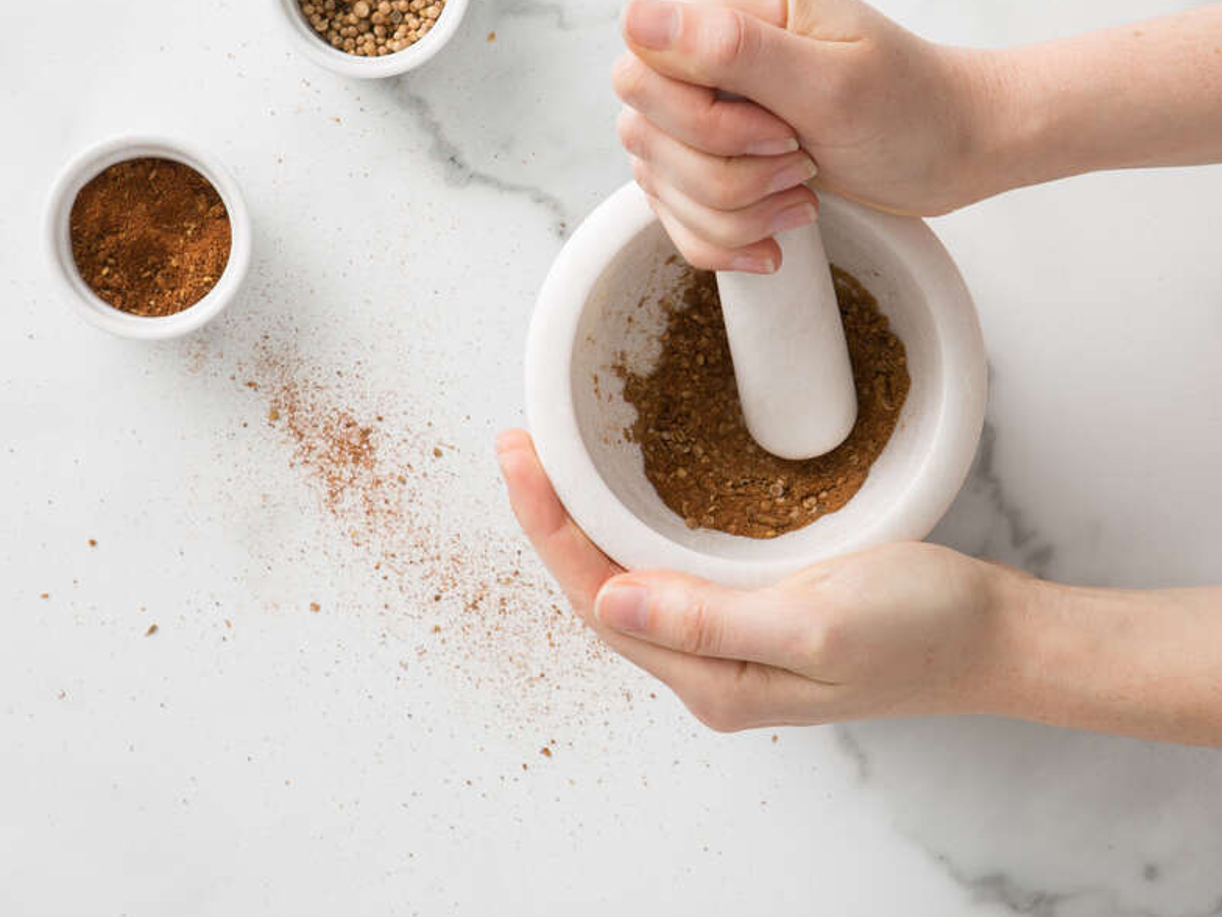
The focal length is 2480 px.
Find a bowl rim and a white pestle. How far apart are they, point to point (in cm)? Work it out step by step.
Bowl rim: pixel (789, 548), depth: about 82.6 cm
White pestle: pixel (791, 350), depth: about 80.9 cm
Difference in the image plane: about 6.6 cm
Depth difference = 82.6 - 80.9 = 1.7 cm
Distance = sqrt(difference in the image plane^2 + depth difference^2) = sqrt(6.6^2 + 1.7^2) = 6.8 cm
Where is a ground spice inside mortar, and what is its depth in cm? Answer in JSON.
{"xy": [716, 421], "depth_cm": 86.2}
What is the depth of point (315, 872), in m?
0.912
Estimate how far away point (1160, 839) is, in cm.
91.6
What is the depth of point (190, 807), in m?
0.913
